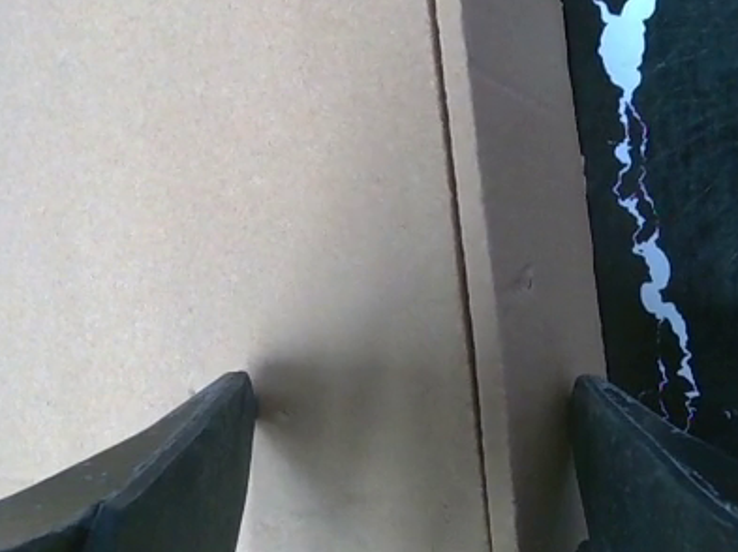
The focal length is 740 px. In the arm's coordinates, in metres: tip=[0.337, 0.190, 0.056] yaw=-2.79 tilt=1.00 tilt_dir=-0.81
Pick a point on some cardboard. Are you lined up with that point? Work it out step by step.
Cardboard: pixel (177, 115)
Going straight down, the gripper lands at: (411, 393)
Error right in the picture ≈ -0.045 m
Error up in the picture ≈ 0.058 m
Picture right, in the arm's axes = (cos(yaw), sin(yaw)) = (cos(-2.79), sin(-2.79)) = (-0.939, -0.344)
Picture up, in the arm's axes = (-sin(yaw), cos(yaw)) = (0.344, -0.939)
Move = error right · picture right + error up · picture up = -0.045 · (-0.939, -0.344) + 0.058 · (0.344, -0.939) = (0.062, -0.039) m
New position = tip + move = (0.337, 0.190) + (0.062, -0.039) = (0.399, 0.151) m
Distance to move = √(0.062² + (-0.039)²) = 0.073 m
Lined up (within 0.02 m)? 0.073 ≥ 0.02, so no
